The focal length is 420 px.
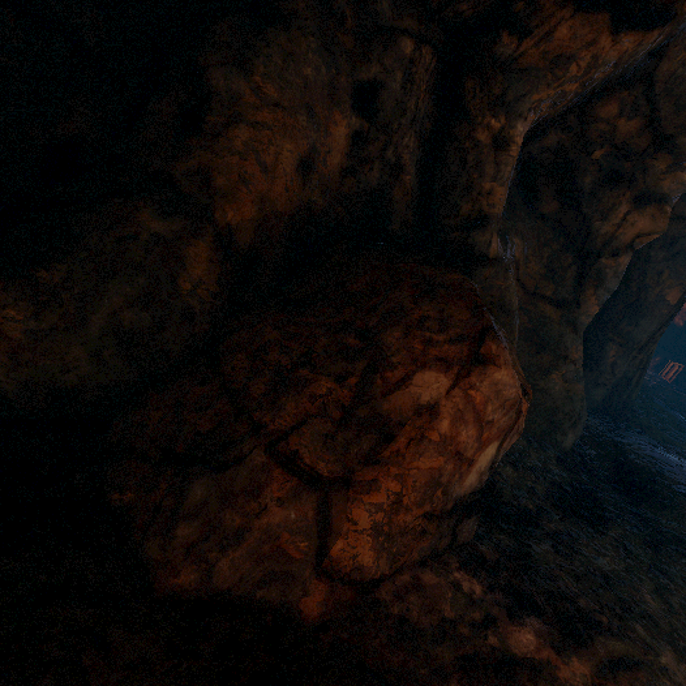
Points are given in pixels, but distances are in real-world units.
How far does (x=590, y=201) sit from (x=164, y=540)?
4710 millimetres

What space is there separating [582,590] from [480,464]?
44.4 inches

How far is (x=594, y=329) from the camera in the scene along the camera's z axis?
6.30 m

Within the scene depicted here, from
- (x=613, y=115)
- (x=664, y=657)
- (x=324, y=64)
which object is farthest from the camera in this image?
(x=613, y=115)

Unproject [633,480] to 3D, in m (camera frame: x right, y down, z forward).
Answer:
(3.18, 1.52, 4.44)

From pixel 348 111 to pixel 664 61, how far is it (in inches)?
97.3

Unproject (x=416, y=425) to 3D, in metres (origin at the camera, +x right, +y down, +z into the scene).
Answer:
(0.34, 0.39, 1.92)

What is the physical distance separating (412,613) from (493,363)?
1239 millimetres

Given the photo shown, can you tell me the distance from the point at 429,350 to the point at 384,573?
1.11 m

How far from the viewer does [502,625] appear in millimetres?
1945

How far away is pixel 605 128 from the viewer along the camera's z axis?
12.2 ft

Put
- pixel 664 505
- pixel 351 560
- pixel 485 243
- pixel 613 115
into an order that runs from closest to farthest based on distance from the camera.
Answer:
1. pixel 351 560
2. pixel 485 243
3. pixel 613 115
4. pixel 664 505

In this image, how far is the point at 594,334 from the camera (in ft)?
20.6

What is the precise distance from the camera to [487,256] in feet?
11.0

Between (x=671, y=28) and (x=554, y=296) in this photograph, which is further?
(x=554, y=296)

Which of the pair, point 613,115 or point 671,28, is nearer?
point 671,28

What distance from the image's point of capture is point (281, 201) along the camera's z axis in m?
2.64

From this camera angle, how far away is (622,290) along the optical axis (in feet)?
20.0

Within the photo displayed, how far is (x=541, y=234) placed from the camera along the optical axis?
4502 mm

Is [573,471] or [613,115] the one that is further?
[573,471]

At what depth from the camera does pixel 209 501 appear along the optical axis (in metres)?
1.72

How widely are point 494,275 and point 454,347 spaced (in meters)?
1.64

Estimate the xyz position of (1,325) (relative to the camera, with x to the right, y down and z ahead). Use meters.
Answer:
(-1.55, -0.07, 1.93)
